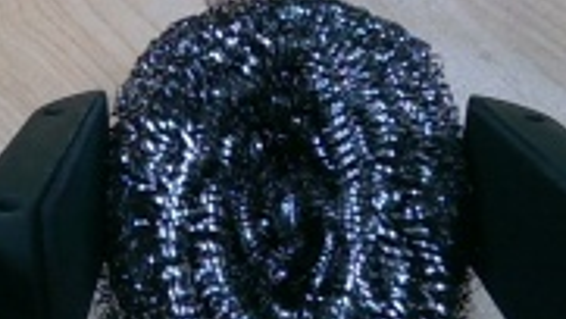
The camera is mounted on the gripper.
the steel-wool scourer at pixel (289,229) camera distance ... 0.087 m
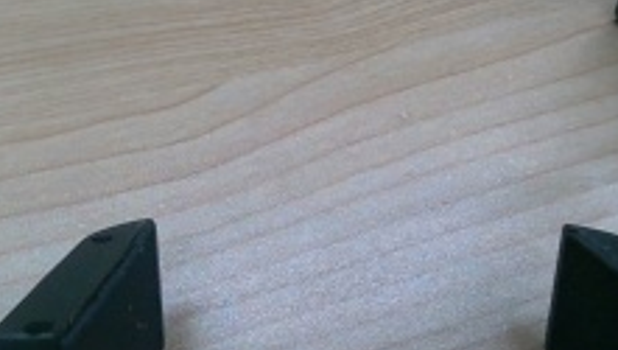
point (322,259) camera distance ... 0.114 m
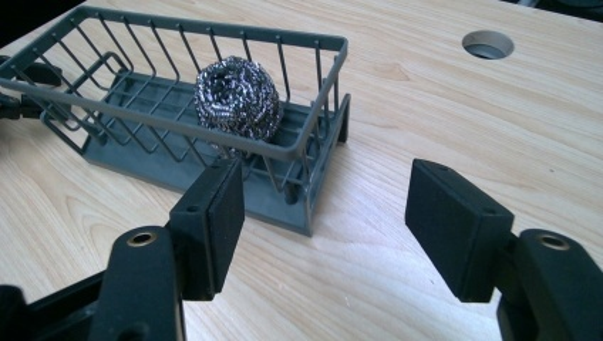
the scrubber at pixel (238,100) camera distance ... 0.207 m
